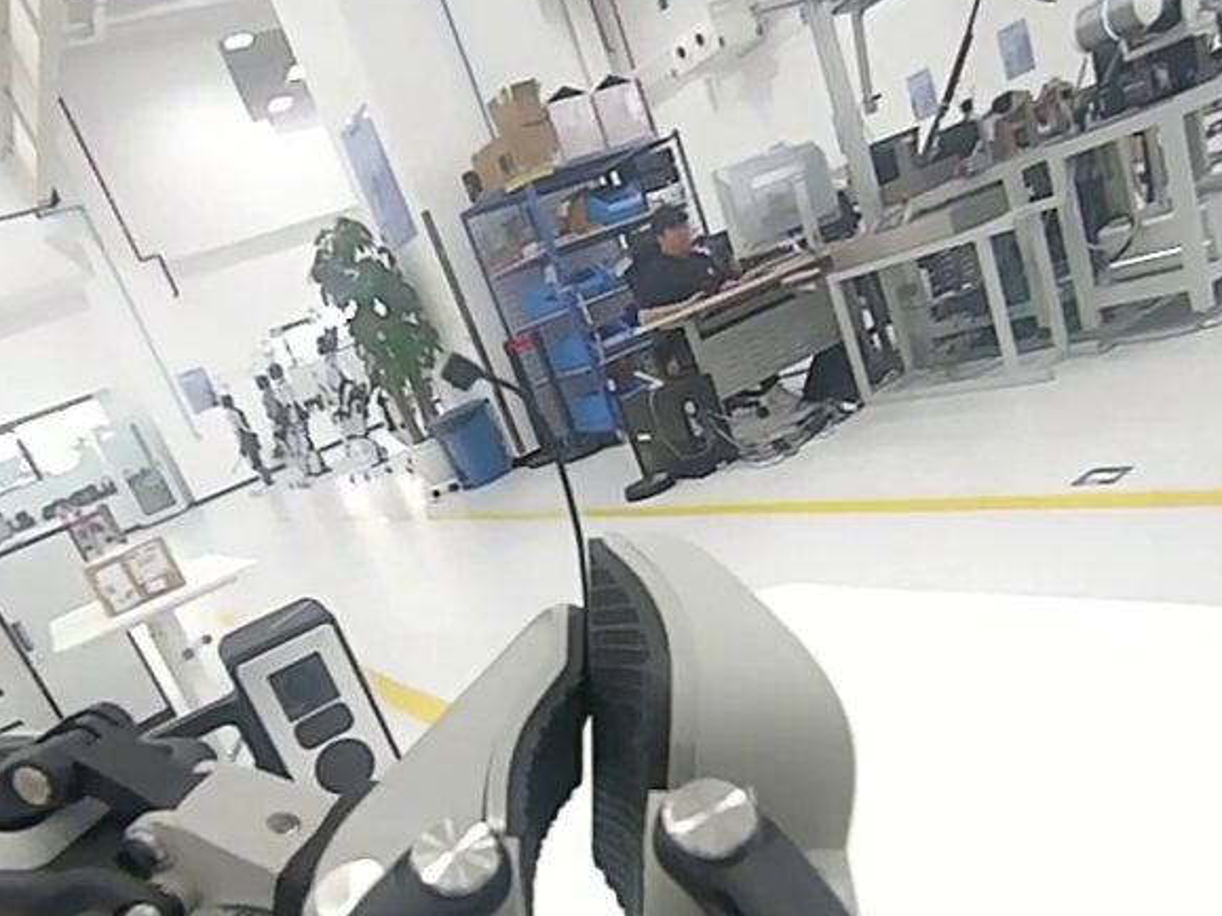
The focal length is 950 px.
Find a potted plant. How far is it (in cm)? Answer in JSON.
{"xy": [359, 279], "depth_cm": 536.4}
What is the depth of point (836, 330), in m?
4.291
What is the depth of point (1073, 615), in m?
0.574
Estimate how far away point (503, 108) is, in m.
4.511
